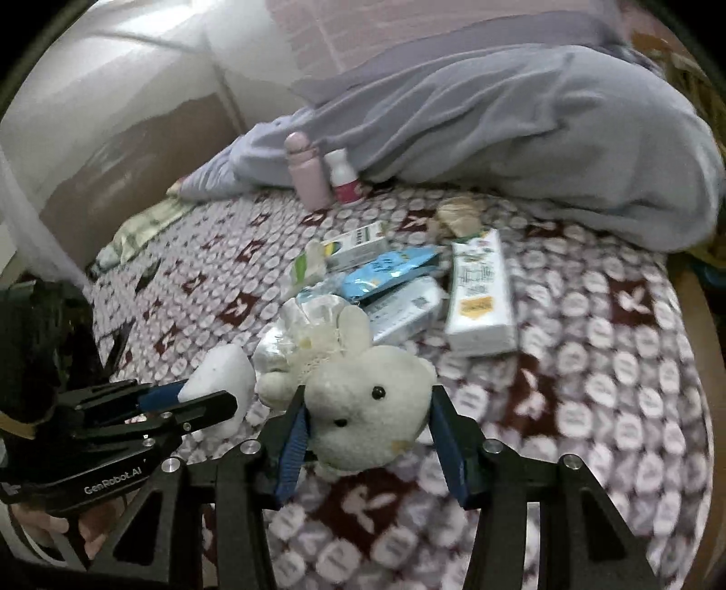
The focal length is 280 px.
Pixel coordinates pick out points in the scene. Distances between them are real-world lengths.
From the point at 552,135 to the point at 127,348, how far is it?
729 mm

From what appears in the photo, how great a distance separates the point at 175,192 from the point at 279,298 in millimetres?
1309

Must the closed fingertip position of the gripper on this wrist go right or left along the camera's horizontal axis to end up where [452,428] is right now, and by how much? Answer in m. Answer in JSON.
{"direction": "right", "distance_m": 0.028}

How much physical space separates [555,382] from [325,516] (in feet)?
0.60

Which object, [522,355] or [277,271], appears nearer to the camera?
[522,355]

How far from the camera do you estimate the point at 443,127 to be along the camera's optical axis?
287 mm

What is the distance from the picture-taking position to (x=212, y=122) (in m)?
1.33

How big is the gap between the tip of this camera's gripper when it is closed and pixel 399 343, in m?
0.12

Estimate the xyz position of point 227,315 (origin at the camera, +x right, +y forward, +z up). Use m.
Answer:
(-0.199, 0.370, 0.010)

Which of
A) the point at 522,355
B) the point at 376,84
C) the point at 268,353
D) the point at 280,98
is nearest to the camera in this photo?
the point at 268,353

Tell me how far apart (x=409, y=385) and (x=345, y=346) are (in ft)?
0.11

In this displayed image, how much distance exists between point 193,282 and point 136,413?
420 mm

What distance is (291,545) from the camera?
13.4 cm

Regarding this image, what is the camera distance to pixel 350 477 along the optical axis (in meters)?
0.17

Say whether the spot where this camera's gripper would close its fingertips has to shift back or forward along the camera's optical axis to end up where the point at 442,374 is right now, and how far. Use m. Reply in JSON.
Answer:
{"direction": "forward", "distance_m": 0.082}

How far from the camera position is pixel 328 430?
10.6cm

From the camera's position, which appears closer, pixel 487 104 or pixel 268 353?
pixel 268 353

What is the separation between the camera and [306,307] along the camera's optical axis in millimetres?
147

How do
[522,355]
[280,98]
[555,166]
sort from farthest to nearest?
[280,98] > [555,166] > [522,355]

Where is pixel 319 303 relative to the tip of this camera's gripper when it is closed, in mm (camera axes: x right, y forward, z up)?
(-26, 19, 46)

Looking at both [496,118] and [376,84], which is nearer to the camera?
[496,118]

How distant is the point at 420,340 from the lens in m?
0.24

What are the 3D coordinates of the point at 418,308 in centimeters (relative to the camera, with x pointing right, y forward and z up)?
(4.7, 24.6, 1.2)

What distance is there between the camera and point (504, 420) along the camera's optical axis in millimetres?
152

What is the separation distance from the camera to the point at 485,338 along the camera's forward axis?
18.7 cm

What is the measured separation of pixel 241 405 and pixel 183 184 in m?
1.41

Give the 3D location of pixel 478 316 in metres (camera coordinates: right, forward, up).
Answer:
(0.080, 0.188, 0.004)
